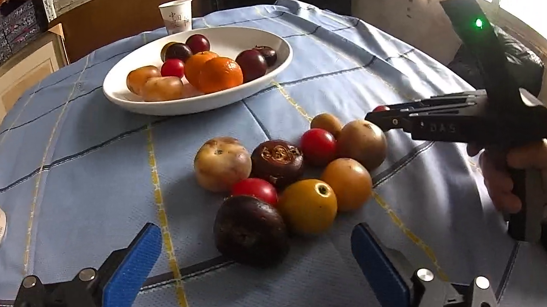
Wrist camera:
Going from the top of the image toward the bottom, which do you get to later: the red tomato at (317,144) or the dark fruit at (249,230)? Answer: The dark fruit
Which vertical line of a 3x3 composition grid lies farther from the blue cloth at (78,171): left or right? Answer: Right
Would swinging the camera left bring the blue cloth at (78,171) closer to the middle of the image? Answer: Yes
